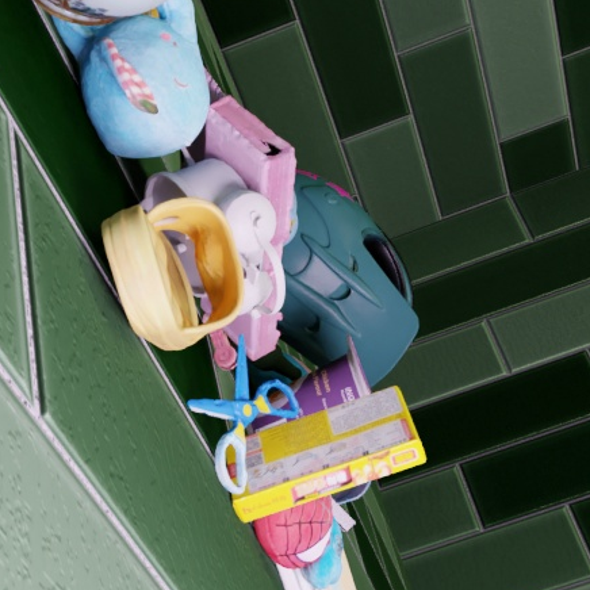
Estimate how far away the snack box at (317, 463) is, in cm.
98.3
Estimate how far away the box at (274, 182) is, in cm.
107.6
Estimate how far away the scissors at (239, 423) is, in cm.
96.6
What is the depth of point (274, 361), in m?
1.246
